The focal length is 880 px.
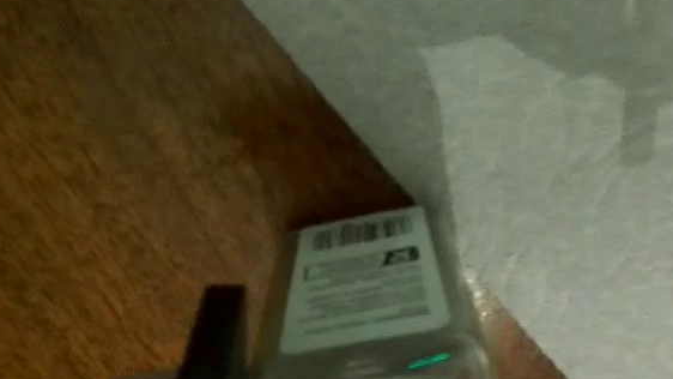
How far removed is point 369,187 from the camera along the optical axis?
8.61 inches

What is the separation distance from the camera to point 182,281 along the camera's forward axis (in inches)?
8.92

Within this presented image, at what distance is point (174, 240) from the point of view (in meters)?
0.224

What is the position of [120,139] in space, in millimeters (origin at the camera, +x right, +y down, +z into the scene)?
(-54, -12, 217)

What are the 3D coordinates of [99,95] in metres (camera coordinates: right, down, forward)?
(-0.058, -0.023, 0.214)

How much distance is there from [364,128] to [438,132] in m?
0.018

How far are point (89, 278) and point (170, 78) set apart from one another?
58 millimetres

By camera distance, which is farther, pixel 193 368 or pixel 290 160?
pixel 290 160

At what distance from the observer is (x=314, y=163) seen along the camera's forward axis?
8.55 inches

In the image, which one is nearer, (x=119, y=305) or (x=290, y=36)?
(x=290, y=36)

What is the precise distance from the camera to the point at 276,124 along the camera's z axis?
21.5 cm

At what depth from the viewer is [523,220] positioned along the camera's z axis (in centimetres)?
22.0

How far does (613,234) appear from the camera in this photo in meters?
0.219

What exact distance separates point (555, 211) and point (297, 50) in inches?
2.93

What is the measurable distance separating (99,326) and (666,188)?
5.84 inches

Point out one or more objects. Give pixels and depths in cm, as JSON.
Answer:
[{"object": "bottle", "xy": [380, 330], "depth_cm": 16.5}]

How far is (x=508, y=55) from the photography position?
208 mm

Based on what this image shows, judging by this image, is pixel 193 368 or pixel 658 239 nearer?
pixel 193 368
